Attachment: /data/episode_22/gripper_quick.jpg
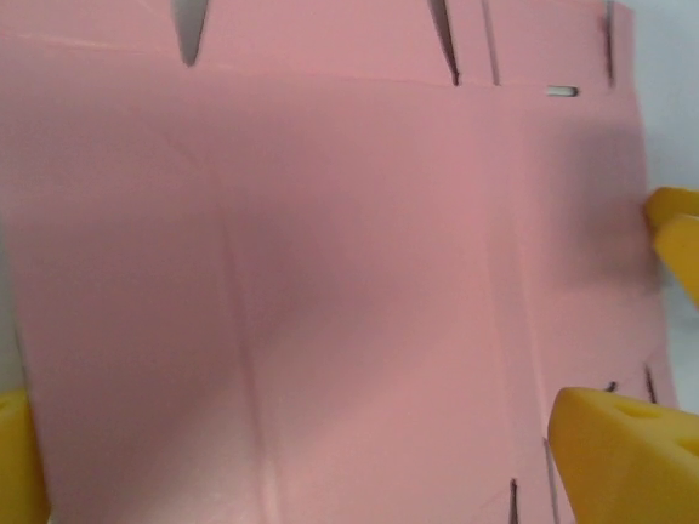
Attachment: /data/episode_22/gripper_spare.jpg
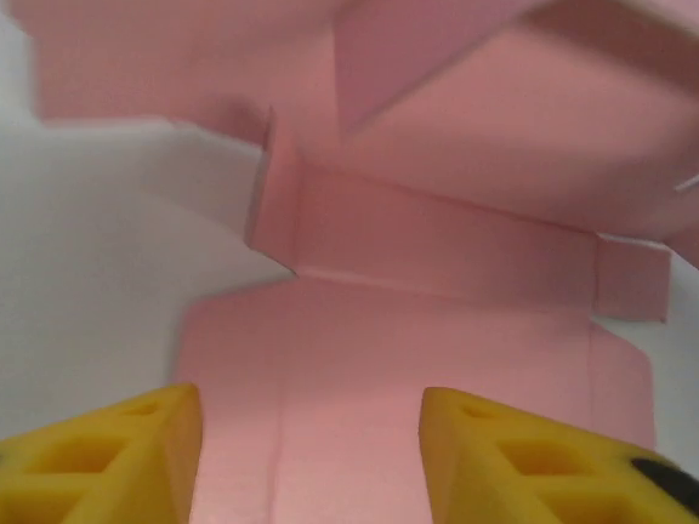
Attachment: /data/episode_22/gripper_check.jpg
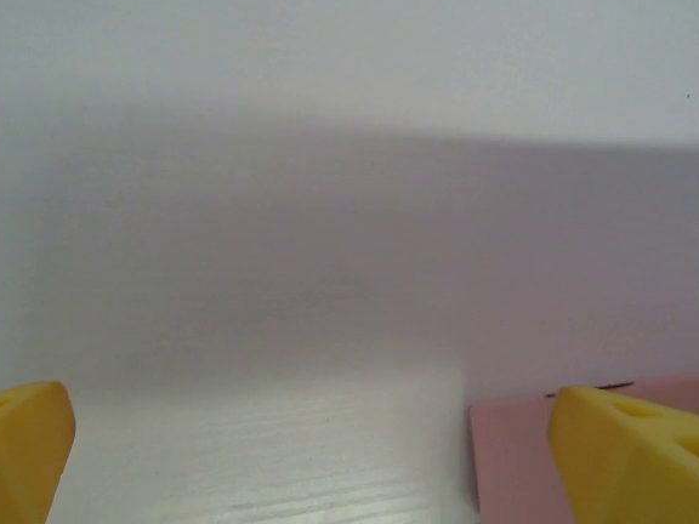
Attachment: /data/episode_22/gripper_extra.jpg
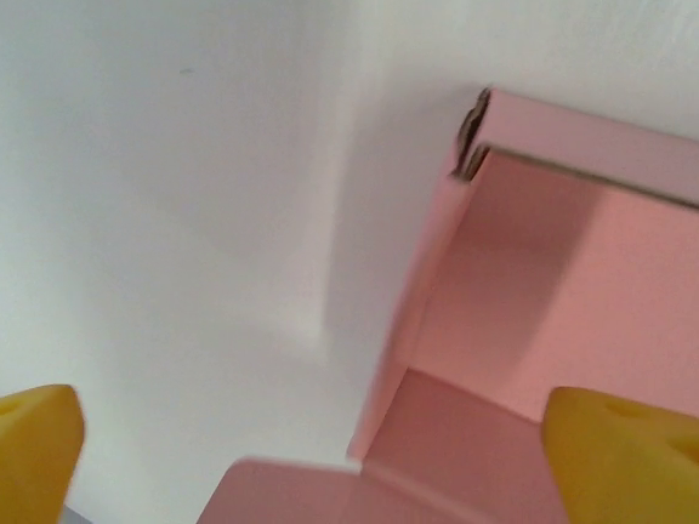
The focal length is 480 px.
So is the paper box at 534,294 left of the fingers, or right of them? right
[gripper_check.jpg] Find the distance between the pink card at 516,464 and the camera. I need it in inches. 6.5
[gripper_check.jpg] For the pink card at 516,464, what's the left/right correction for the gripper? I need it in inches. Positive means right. 2.7
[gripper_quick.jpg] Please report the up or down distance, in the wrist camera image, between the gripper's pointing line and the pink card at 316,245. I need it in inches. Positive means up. 0.4
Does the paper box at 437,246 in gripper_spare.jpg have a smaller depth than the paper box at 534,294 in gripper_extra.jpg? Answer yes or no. no
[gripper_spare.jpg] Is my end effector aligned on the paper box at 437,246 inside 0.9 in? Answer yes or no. no
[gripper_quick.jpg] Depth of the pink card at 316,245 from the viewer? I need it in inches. 5.3
